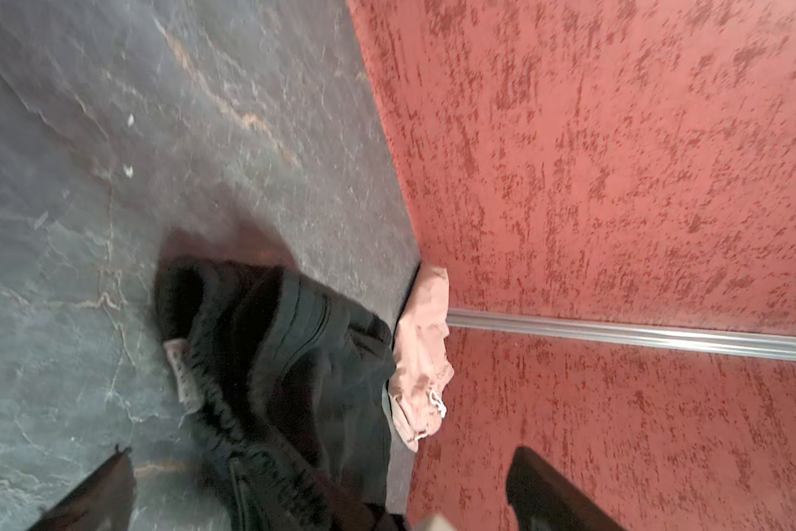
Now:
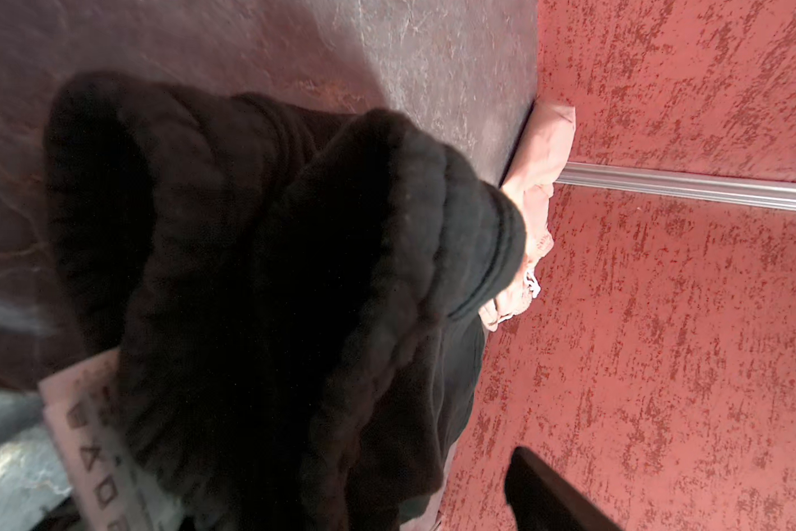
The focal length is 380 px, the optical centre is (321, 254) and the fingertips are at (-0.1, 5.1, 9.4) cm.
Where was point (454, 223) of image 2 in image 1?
[301, 303]
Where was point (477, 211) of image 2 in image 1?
[312, 299]
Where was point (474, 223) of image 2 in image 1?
[311, 303]
